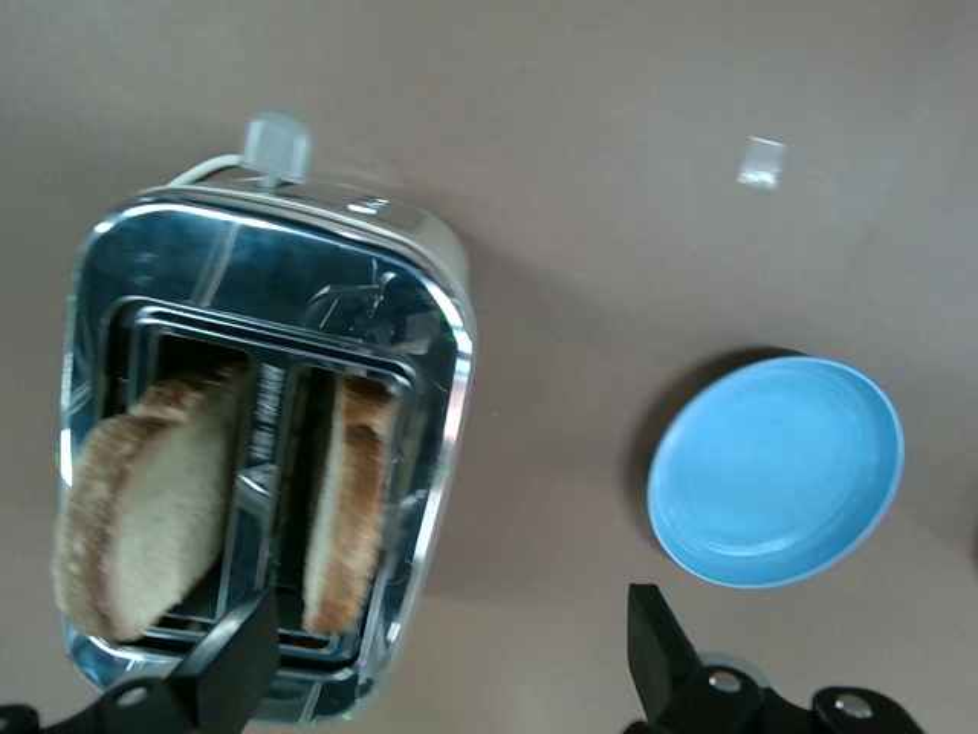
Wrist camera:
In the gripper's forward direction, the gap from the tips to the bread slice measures 57 millimeters.
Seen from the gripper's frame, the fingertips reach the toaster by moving 83 millimeters left, 28 millimeters up and 74 millimeters forward.
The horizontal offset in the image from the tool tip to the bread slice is 44 millimeters left.
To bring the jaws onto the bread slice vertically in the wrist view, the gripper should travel 8 millimeters up.
